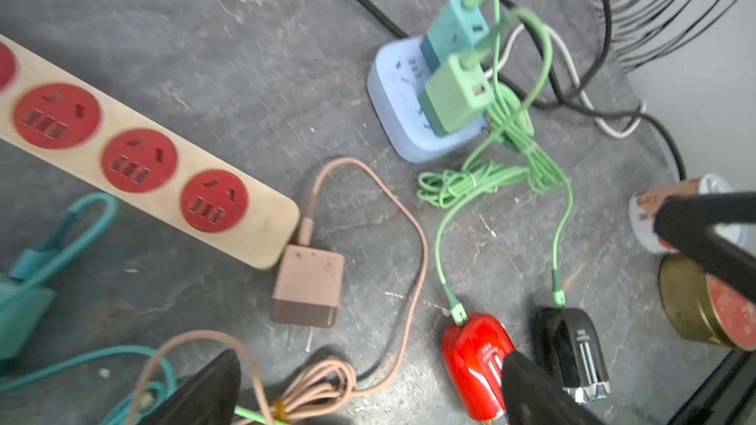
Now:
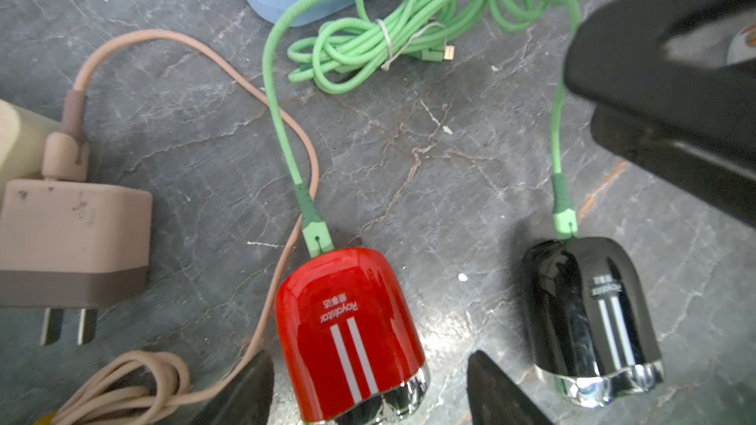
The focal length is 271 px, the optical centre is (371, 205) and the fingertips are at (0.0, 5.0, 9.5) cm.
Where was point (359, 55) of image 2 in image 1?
[461, 192]
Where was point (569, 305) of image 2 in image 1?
[565, 346]
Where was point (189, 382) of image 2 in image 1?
[355, 382]
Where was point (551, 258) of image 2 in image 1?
[554, 318]
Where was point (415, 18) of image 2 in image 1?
[491, 177]
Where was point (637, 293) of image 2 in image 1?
[597, 342]
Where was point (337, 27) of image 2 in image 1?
[454, 178]
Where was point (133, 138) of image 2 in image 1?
[323, 218]
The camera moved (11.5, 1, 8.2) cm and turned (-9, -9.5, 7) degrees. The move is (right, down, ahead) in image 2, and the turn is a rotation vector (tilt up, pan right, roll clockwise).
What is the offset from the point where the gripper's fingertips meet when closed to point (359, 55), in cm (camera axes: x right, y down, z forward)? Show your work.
Same point in image 1: (461, 192)
Lens distortion: small
With the camera's turn undone = (461, 192) rotated by (9, 9.5, -7) degrees = (512, 131)
Shift in x = 512 − 359 = 153 px
Pixels from centre = 512 − 371 = 141 px
Depth = (focal length × move right − pixels from centre × move ahead) ÷ shift = (271 × 11.5 − 141 × 8.2) ÷ 153 = (3116.5 − 1156.2) ÷ 153 = 1960.3 ÷ 153 = 12.8 cm
Right of the camera ≈ -0.6 cm
Down from the camera ≈ -6.7 cm
Offset = (right, down, depth) − fingertips = (-0.6, -6.7, 12.8) − (0.0, 5.0, 9.5) = (-0.6, -11.7, 3.3) cm
Would the fingertips close on that exact spot? no
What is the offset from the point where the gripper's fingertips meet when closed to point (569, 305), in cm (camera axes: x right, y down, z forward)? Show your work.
Same point in image 1: (565, 346)
Lens distortion: small
With the camera's turn undone = (565, 346) rotated by (9, 9.5, -7) degrees = (642, 283)
Shift in x = 642 − 569 = 73 px
Pixels from centre = 642 − 371 = 271 px
Depth = (focal length × move right − pixels from centre × move ahead) ÷ shift = (271 × 11.5 − 271 × 8.2) ÷ 73 = (3116.5 − 2222.2) ÷ 73 = 894.3 ÷ 73 = 12.3 cm
Right of the camera ≈ 9.0 cm
Down from the camera ≈ 4.2 cm
Offset = (right, down, depth) − fingertips = (9.0, 4.2, 12.3) − (0.0, 5.0, 9.5) = (9.0, -0.8, 2.8) cm
Would the fingertips close on that exact spot? no
